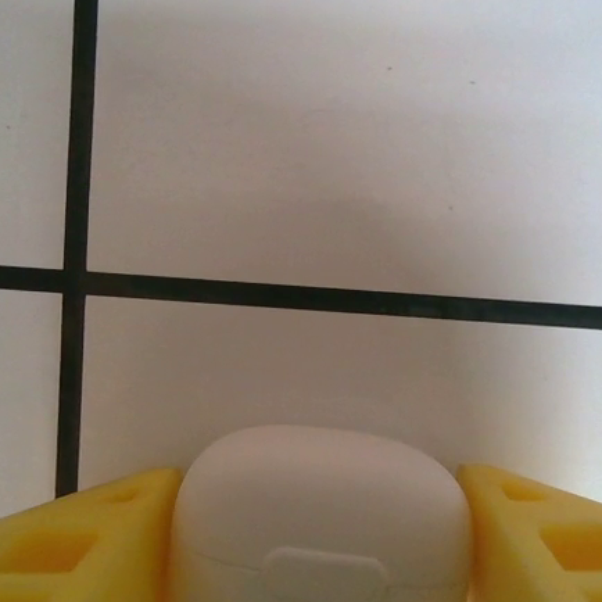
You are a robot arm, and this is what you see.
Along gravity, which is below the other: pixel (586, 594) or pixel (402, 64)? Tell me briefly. It's pixel (402, 64).
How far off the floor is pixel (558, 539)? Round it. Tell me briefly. It's 3cm up.
